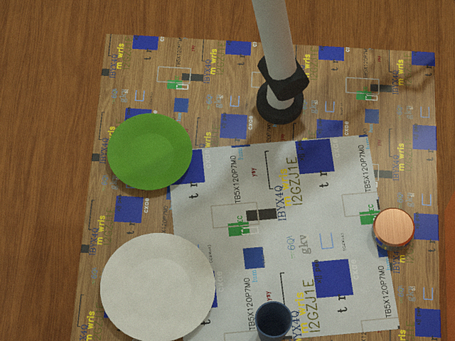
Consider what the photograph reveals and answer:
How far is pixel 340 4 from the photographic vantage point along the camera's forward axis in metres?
3.646

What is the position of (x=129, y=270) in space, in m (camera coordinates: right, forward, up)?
(-0.198, 2.294, -0.200)

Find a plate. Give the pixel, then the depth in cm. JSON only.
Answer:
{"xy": [157, 287], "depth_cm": 228.2}

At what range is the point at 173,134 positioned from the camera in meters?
2.416

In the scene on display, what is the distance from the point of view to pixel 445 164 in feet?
11.216

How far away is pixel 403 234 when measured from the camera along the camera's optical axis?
2304 mm

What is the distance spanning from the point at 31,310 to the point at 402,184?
4.204ft

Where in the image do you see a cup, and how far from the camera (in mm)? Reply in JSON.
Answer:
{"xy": [273, 321], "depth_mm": 2254}

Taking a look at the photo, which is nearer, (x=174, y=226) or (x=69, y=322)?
(x=174, y=226)

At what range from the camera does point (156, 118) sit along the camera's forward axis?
2422 mm

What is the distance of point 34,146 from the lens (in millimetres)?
3420

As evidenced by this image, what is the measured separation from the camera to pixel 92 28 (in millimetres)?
3594

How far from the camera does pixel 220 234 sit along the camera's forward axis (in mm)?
2336

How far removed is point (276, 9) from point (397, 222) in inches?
21.69

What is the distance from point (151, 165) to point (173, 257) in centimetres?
21.2

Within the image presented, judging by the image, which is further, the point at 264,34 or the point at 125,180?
the point at 125,180

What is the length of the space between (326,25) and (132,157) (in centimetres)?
138.7

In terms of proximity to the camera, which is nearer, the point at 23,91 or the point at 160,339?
the point at 160,339

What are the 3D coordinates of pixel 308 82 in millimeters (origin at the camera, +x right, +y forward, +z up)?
(164, 2329, 180)
